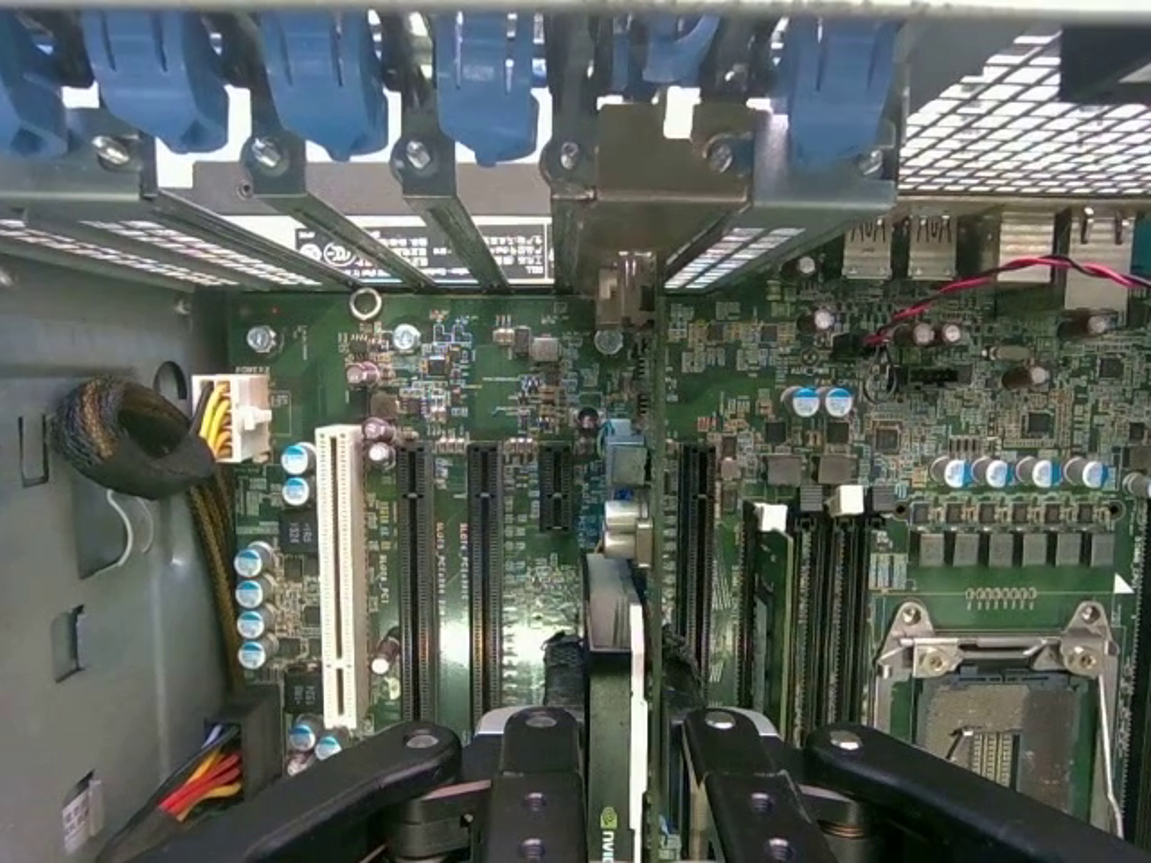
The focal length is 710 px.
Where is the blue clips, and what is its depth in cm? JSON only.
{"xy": [488, 74], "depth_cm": 8.0}
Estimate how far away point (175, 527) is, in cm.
19.0
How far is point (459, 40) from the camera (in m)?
0.078
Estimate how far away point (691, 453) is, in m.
0.205
